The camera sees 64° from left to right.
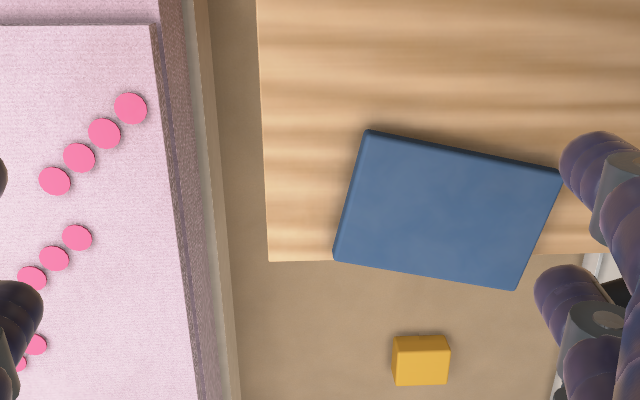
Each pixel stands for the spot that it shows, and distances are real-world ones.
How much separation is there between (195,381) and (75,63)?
88.6 cm

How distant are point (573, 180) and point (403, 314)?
6.607 feet

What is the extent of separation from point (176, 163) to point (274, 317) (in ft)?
3.326

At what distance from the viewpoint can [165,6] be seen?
113.5 cm

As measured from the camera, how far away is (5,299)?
147mm

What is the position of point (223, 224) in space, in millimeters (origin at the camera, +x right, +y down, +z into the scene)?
(-331, 84, 1743)

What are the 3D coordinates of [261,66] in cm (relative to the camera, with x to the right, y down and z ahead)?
(-5.7, -13.0, 49.6)

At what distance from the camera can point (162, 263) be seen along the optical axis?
4.144 feet

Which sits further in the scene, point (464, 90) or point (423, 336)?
point (423, 336)

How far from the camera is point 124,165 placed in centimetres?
115.5

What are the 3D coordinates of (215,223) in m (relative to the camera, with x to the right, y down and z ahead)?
(-0.324, 0.073, 1.574)

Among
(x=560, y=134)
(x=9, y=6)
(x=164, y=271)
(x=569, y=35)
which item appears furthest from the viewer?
(x=164, y=271)

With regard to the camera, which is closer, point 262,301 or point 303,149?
point 303,149

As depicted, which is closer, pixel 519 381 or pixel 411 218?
pixel 411 218

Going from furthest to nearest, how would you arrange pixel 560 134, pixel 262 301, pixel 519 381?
pixel 519 381 → pixel 262 301 → pixel 560 134

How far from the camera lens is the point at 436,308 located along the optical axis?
6.797 feet

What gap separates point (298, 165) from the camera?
0.540m

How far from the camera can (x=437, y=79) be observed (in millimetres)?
510

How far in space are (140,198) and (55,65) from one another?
13.12 inches

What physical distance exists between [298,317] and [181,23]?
122.8cm

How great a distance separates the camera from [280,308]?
203.4 centimetres

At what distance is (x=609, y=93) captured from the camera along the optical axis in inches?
20.65

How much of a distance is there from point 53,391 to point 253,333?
0.815 m
